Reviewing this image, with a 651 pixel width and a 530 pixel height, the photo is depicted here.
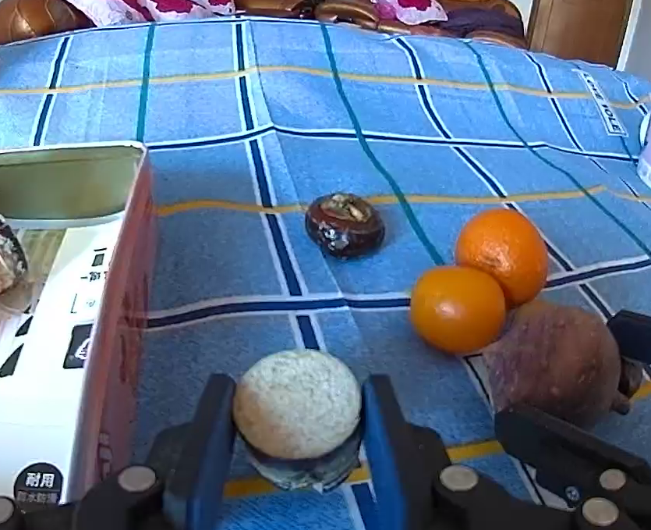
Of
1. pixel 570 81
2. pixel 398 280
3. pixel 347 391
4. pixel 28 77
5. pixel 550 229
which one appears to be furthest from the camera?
pixel 570 81

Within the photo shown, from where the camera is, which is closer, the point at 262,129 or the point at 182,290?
the point at 182,290

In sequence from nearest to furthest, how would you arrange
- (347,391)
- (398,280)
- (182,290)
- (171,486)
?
(171,486) < (347,391) < (182,290) < (398,280)

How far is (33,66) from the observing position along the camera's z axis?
32.0 cm

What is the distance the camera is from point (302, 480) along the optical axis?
109 mm

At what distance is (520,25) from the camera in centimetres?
313.5

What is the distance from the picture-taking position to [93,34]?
351 millimetres

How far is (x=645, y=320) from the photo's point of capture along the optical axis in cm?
15.1

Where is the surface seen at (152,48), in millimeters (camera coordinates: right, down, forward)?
(-143, -183, 353)

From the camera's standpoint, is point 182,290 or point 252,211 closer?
point 182,290

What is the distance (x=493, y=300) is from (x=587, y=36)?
4.507 metres

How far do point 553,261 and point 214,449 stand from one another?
0.226 meters

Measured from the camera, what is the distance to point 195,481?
0.077 meters

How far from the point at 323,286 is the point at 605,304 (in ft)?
0.502

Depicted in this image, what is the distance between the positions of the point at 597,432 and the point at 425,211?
0.514 ft

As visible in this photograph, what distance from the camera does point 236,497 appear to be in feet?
0.428

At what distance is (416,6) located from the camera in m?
3.011

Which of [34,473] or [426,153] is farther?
[426,153]

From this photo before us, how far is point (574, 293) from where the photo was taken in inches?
9.06

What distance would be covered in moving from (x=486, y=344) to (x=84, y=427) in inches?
5.82

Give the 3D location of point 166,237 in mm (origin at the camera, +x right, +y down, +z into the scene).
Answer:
(-80, -14, 230)

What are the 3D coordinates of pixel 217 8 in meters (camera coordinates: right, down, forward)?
(-0.644, -1.569, 2.568)

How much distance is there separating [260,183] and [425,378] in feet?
0.523
